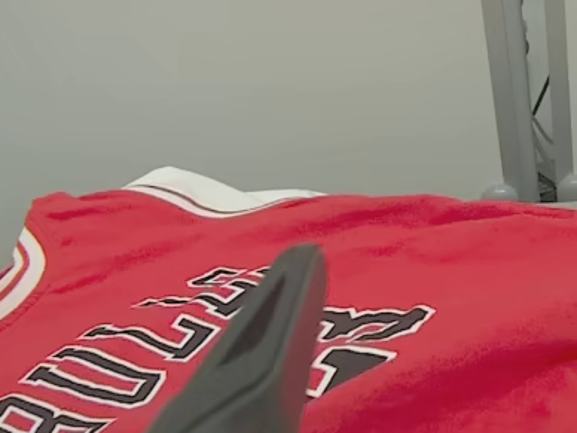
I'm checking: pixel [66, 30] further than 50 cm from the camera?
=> Yes.
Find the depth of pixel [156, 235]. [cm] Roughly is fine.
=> 45 cm.
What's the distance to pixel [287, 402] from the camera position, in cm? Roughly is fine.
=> 9 cm.
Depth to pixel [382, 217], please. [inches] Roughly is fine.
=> 16 in.
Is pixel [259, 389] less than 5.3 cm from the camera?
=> No.
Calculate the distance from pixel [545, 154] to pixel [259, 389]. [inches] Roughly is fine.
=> 25 in.
